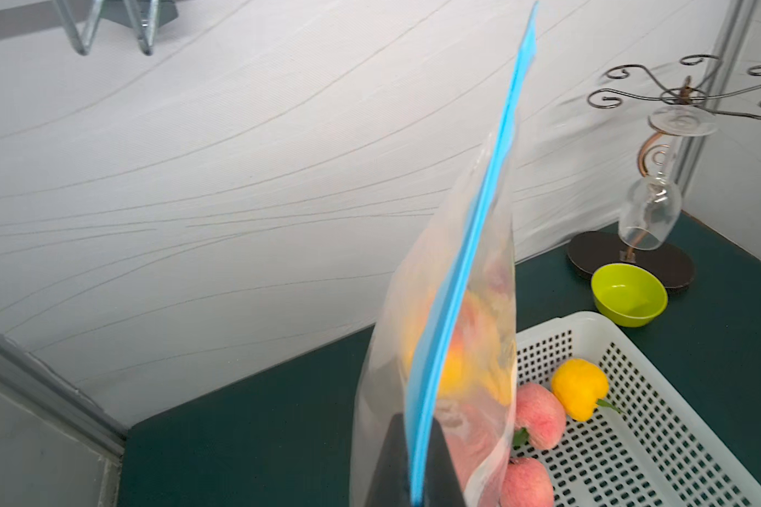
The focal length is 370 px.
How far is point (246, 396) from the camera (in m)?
0.620
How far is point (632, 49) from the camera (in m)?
0.597
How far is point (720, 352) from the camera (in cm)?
57.4
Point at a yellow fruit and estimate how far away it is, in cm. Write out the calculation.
Location: (577, 384)
Opposite edges: (563, 407), (594, 364)
Apparent size = sqrt((594 - 563)**2 + (407 - 364)**2) = 53 px
Real size ~ 6.9 cm
Depth = focal length * real size / apparent size = 370 * 6.9 / 53 = 48.2 cm
